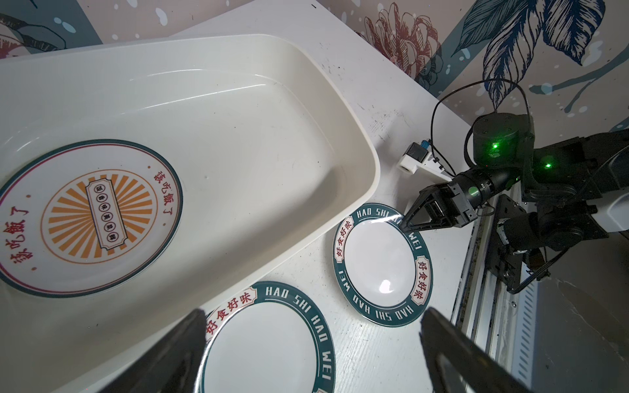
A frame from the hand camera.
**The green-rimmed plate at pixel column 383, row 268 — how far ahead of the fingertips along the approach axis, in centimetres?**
21.1 centimetres

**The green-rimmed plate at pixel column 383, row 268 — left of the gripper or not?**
no

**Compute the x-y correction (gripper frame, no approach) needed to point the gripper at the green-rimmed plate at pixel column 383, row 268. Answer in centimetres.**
12.0 centimetres to the right / 18.2 centimetres down

